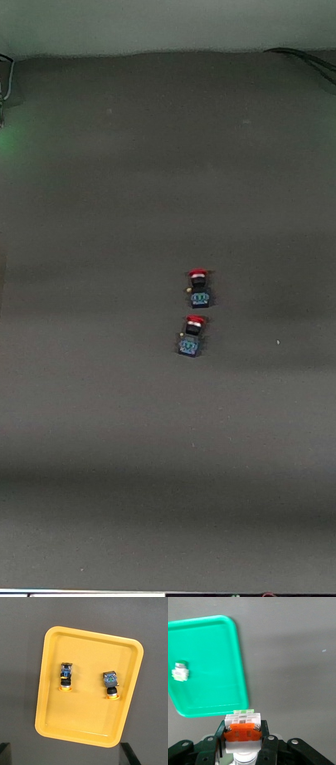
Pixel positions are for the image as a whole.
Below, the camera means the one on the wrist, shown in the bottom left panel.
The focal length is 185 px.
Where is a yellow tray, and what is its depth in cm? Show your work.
Pixel: (86, 722)
Edges: (76, 742), (96, 633)
Span in the image = sqrt((96 - 76)^2 + (742 - 633)^2) = 111 px
True span ≈ 33.2 cm
Depth = focal length * true span / span in the image = 185 * 33.2 / 111 = 55.3 cm
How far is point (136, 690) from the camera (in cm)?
54.1
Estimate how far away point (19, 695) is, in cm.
57.0
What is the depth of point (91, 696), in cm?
55.4
